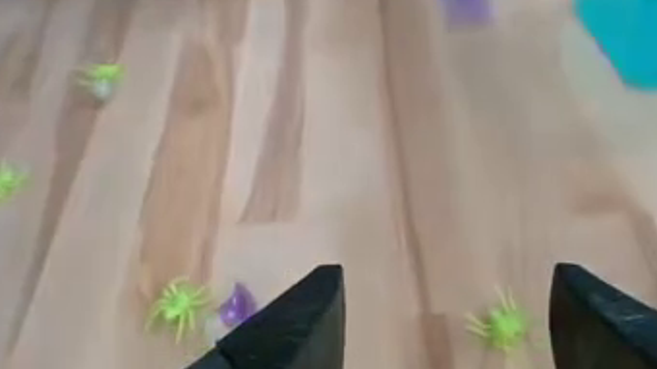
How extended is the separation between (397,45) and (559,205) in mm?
168

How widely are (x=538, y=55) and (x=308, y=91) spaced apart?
149mm

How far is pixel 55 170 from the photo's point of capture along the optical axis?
38.1cm

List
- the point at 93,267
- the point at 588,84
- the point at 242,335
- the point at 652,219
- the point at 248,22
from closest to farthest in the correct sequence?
the point at 242,335
the point at 652,219
the point at 93,267
the point at 588,84
the point at 248,22

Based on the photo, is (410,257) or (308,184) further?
(308,184)

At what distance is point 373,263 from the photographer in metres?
0.30

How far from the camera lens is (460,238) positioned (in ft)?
1.00

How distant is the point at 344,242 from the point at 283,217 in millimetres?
38

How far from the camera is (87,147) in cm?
39.1

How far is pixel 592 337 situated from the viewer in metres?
0.08

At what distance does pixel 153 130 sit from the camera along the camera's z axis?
1.292 feet

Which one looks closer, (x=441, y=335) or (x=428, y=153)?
(x=441, y=335)

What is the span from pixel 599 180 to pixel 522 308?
91 millimetres

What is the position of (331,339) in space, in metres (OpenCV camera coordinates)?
(0.001, 0.022, 0.089)

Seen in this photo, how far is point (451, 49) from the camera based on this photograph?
1.338 ft

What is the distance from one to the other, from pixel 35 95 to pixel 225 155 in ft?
0.50

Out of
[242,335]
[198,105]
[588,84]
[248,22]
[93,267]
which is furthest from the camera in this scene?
[248,22]

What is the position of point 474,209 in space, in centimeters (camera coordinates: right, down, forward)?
(7.5, 1.3, 31.5)

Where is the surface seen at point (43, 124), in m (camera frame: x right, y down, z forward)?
(-0.175, -0.037, 0.413)

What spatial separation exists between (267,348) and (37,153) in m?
0.36

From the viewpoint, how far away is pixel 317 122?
37.8cm

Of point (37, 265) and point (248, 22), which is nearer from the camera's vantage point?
point (37, 265)

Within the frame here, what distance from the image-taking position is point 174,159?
1.224 feet
